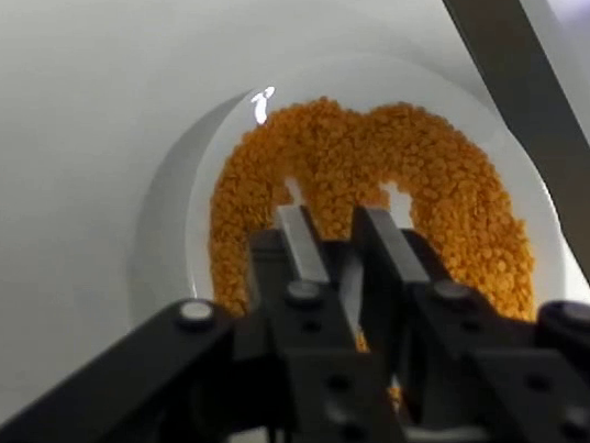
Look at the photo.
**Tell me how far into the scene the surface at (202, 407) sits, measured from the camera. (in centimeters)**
11.8

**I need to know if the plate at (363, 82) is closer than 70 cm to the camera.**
yes

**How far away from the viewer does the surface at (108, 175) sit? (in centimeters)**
33.1

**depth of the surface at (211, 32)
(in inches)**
14.3

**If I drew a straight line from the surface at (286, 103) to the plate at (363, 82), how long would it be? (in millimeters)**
42

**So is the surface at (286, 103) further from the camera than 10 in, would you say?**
yes

